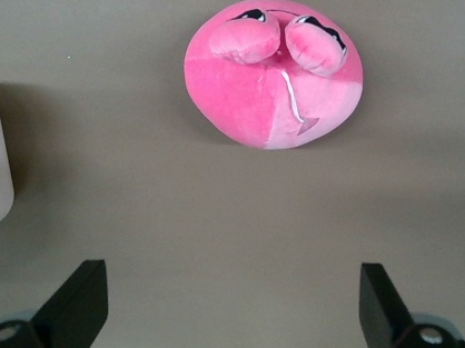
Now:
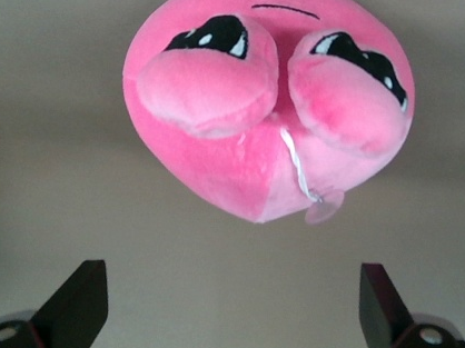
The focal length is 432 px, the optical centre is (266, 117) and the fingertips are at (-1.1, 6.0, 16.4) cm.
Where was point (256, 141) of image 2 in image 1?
[268, 78]
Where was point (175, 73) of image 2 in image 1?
[232, 27]
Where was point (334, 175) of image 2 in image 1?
[313, 108]
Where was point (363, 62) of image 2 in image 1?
[321, 26]
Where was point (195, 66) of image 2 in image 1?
[242, 23]
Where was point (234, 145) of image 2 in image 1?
[255, 83]
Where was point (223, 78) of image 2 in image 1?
[255, 28]
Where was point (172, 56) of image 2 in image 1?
[230, 21]
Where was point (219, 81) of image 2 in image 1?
[254, 29]
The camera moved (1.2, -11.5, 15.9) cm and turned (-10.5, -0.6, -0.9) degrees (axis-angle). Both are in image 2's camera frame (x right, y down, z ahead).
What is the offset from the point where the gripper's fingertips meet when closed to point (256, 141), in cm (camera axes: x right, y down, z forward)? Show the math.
Same point in image 1: (268, 78)
Lens distortion: small
Corrected for the turn = (268, 78) rotated by (10.5, 0.6, 0.9) degrees = (274, -4)
Disparity in y = -4 - 141 = -145 px
Pixels from centre = -4 - 117 = -121 px
Depth = (focal length * move down - pixels from centre * move ahead) / disparity = (432 * (-11.5) - (-121) * 15.9) / (-145) = (-4968 - (-1923.9)) / (-145) = -3044.1 / (-145) = 21.0 cm
Right of the camera = (x - centre x) * depth / focal length = (256 - 266) * 21.0 / 432 = -0.5 cm
Down from the camera = (y - centre y) * depth / focal length = (141 - 117) * 21.0 / 432 = 1.2 cm
From the fingertips = (right, down, depth) - fingertips = (-0.5, 1.2, 21.0) - (-1.1, 6.0, 16.4) = (0.6, -4.8, 4.6) cm
Is that point where the fingertips would close? no
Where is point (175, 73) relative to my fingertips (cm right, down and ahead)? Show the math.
Same point in image 1: (232, 27)
Lens distortion: small
Corrected for the turn = (232, 27) rotated by (10.5, 0.6, 0.9) degrees = (237, -60)
Disparity in y = -60 - 73 = -133 px
Pixels from centre = -60 - 117 = -177 px
Depth = (focal length * move down - pixels from centre * move ahead) / disparity = (432 * (-11.5) - (-177) * 15.9) / (-133) = (-4968 - (-2814.3)) / (-133) = -2153.7 / (-133) = 16.2 cm
Right of the camera = (x - centre x) * depth / focal length = (175 - 266) * 16.2 / 432 = -3.4 cm
Down from the camera = (y - centre y) * depth / focal length = (73 - 117) * 16.2 / 432 = -1.6 cm
From the fingertips = (right, down, depth) - fingertips = (-3.4, -1.6, 16.2) - (-1.1, 6.0, 16.4) = (-2.3, -7.6, -0.2) cm
Is that point where the fingertips would close? no
